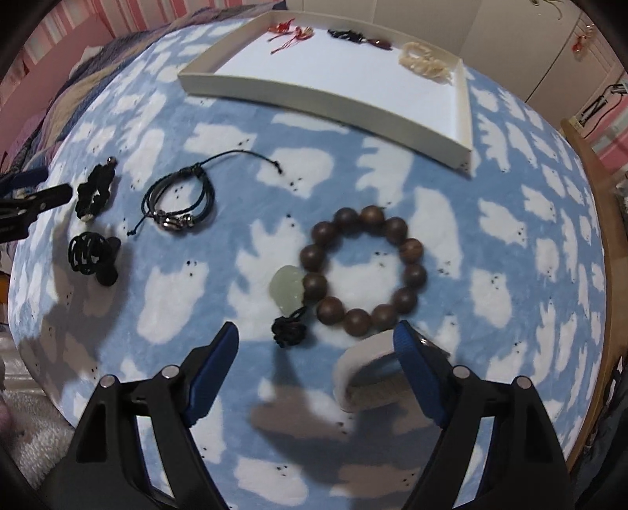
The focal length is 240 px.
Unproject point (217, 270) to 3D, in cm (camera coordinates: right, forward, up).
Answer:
(-7.2, 16.9, -1.0)

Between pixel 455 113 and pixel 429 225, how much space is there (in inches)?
6.93

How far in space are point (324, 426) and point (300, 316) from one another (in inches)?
3.38

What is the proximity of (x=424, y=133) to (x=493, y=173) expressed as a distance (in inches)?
4.33

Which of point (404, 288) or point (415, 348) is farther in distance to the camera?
point (404, 288)

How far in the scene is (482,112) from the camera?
23.4 cm

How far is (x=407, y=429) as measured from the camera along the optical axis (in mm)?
142

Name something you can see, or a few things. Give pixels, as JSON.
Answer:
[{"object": "bead bracelet", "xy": [364, 270]}]

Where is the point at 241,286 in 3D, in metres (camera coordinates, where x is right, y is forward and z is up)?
(-0.052, 0.167, -0.021)

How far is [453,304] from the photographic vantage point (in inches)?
6.63

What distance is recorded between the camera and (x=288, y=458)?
0.133m

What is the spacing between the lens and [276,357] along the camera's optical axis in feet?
0.508

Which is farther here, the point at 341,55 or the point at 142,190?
the point at 341,55

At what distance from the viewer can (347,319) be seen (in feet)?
0.504

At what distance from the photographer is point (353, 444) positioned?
0.454 ft

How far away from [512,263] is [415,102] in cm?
20.8

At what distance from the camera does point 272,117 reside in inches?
8.21

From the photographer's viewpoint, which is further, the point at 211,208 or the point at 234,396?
the point at 211,208
